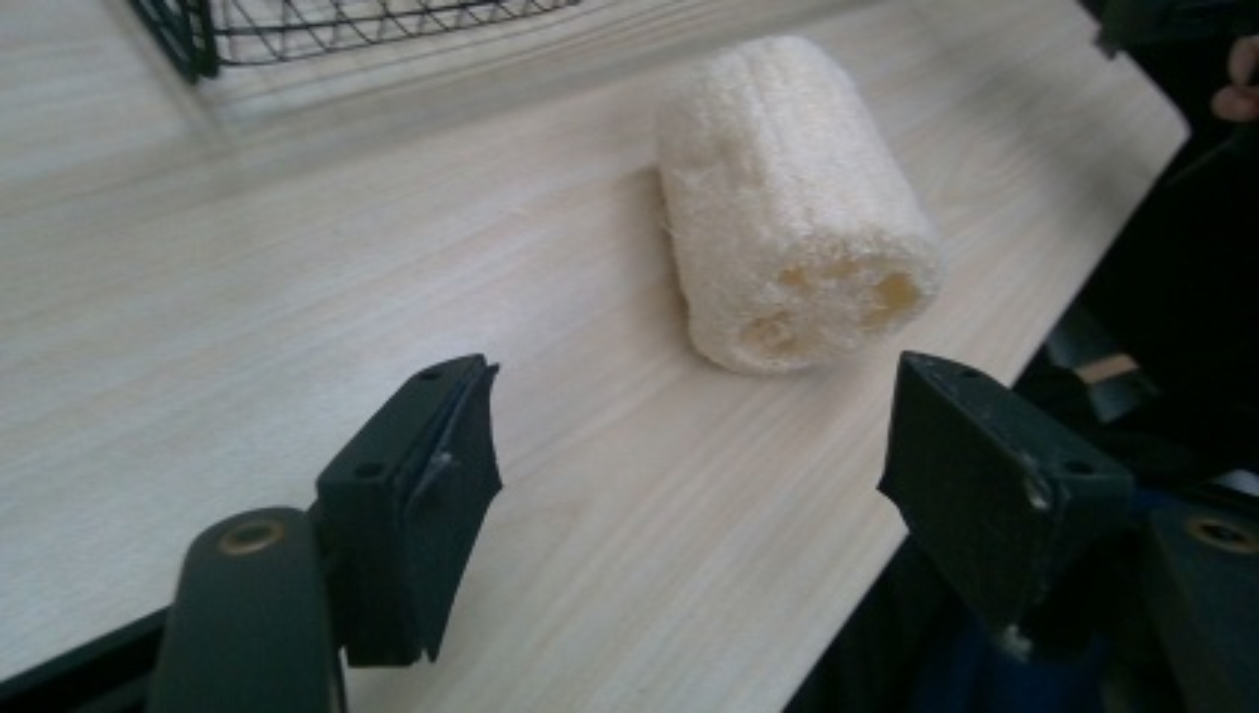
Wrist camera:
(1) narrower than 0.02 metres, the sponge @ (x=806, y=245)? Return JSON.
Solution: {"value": false}
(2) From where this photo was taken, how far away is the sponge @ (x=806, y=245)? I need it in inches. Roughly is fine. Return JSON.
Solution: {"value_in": 6}
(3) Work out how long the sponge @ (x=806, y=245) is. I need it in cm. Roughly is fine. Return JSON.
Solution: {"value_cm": 9}
